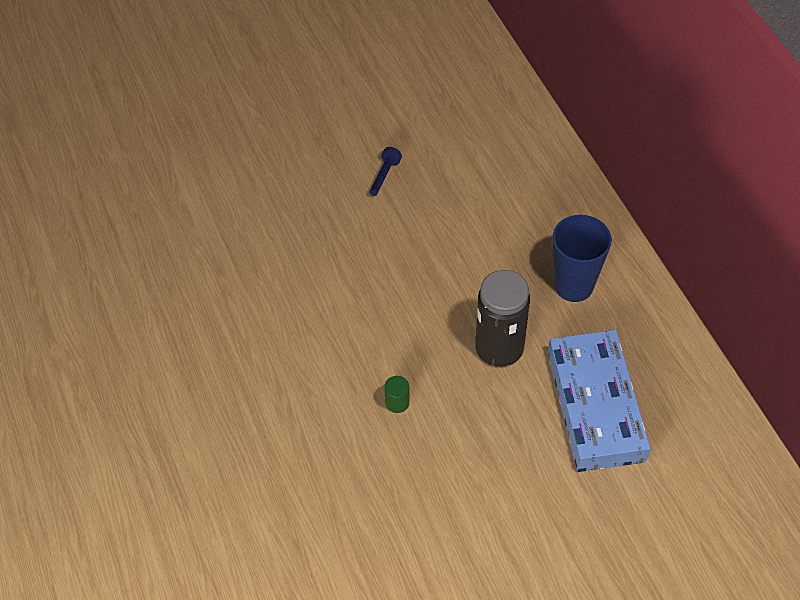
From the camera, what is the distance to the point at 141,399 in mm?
1601

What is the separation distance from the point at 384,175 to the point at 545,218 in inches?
9.37

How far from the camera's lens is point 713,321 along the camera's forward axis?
2.221 metres

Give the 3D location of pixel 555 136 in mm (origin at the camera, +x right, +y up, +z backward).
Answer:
(230, 242, -1833)

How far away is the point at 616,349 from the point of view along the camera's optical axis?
62.37 inches

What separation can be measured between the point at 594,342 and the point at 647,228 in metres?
0.816

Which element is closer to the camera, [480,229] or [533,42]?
[480,229]

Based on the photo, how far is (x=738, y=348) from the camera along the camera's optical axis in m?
2.164

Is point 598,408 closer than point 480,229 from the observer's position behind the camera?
Yes

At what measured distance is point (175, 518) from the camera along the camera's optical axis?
4.950ft

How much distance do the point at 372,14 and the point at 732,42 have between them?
56.2 cm

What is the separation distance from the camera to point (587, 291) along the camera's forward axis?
65.01 inches

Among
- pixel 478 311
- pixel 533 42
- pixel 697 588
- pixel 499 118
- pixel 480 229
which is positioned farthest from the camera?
pixel 533 42

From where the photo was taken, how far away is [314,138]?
1841mm

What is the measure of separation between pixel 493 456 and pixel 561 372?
5.41 inches

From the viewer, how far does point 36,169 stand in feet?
5.965

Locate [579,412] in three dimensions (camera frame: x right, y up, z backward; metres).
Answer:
(0.223, -0.139, -1.535)
